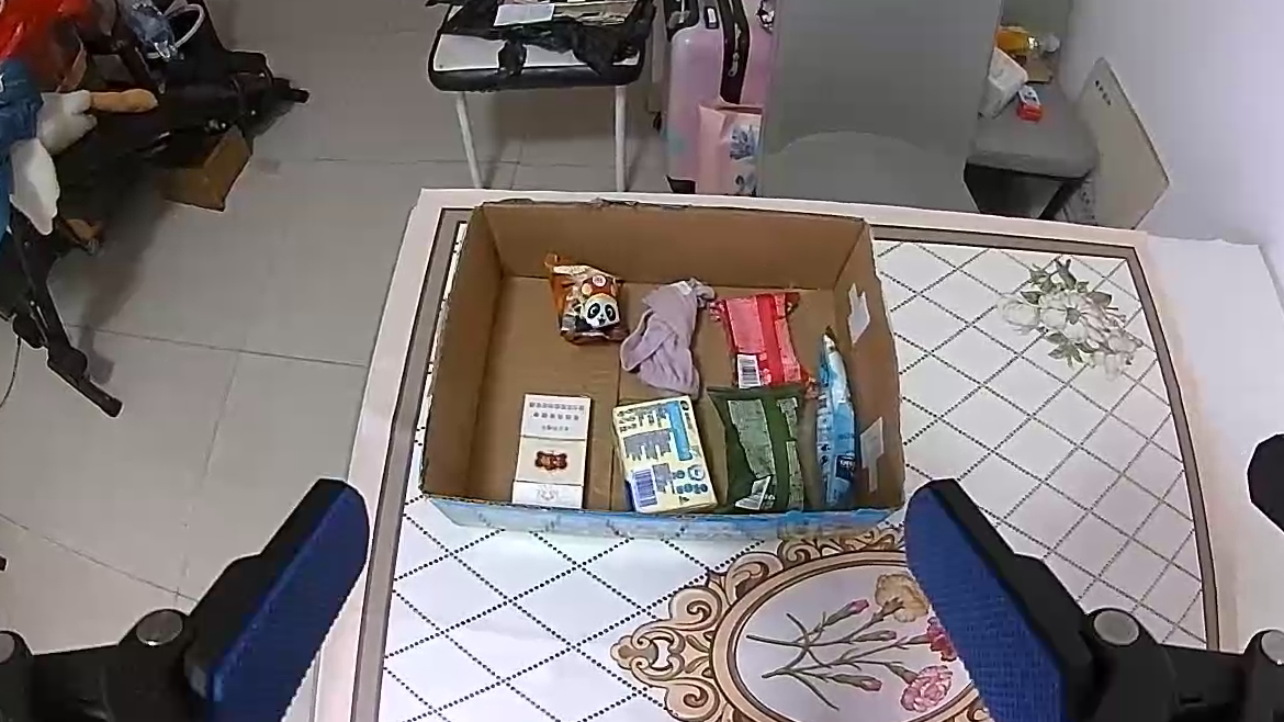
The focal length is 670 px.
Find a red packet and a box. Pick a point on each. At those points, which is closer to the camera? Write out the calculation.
Red packet: at (758, 331), depth ≈ 56.5 cm
Box: at (203, 183), depth ≈ 154.7 cm
Depths: 56.5 < 154.7
Closer: red packet
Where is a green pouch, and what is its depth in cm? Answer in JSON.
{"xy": [765, 475], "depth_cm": 48.8}
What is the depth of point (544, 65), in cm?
123.8
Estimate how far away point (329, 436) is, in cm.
127.3
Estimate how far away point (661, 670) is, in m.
0.453
